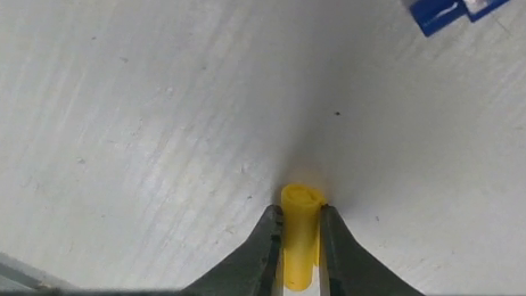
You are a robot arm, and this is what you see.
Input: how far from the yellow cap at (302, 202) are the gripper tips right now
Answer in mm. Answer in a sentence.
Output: The gap from the gripper tips to the yellow cap is around 11 mm.
